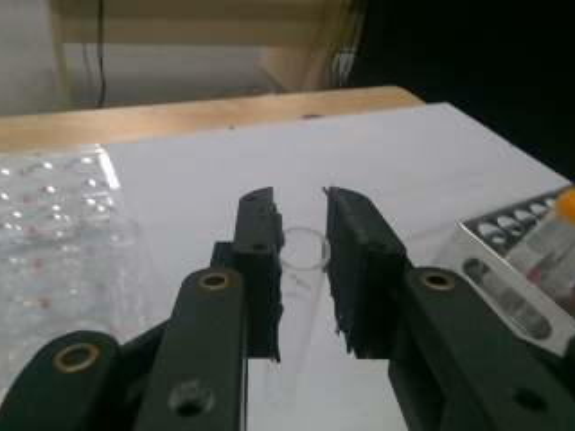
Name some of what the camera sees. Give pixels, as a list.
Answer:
- upright uncapped test tube (299,297)

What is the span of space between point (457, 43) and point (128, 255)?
4.333ft

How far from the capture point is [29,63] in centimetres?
177.0

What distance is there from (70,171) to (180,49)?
90.76 inches

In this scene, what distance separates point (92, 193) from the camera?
0.221m

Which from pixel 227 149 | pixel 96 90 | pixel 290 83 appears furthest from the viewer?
pixel 290 83

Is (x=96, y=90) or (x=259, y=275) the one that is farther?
(x=96, y=90)

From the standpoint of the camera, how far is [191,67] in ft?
6.891

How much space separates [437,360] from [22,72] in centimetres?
217.4

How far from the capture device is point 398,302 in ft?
0.261

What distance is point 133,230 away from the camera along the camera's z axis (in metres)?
0.209

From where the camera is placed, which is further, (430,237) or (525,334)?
(430,237)

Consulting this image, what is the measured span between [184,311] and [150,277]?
136mm

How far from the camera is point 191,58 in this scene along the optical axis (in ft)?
7.215

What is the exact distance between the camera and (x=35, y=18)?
2164 mm

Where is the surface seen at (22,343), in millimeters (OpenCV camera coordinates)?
(-108, 52, 149)

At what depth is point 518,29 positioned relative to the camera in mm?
1052

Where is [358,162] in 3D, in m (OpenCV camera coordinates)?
(0.080, -0.060, 0.451)
